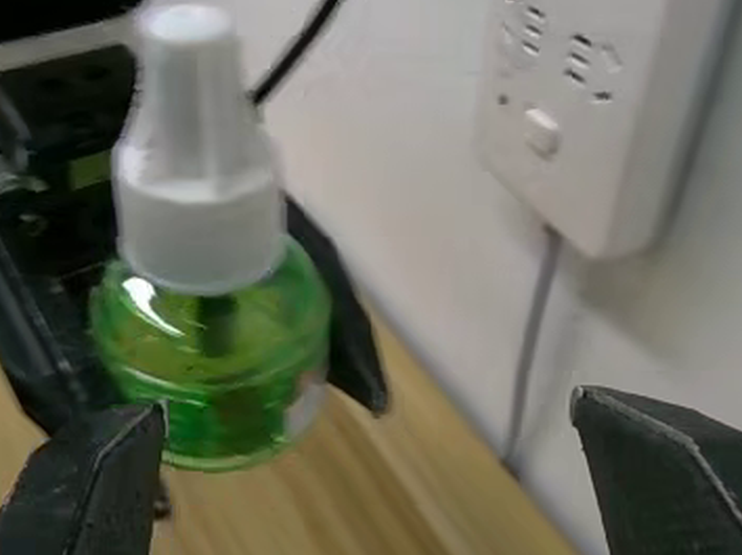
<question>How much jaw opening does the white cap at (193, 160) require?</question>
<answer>Around 0.9 inches</answer>
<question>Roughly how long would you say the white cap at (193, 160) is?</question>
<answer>Around 1.6 inches</answer>
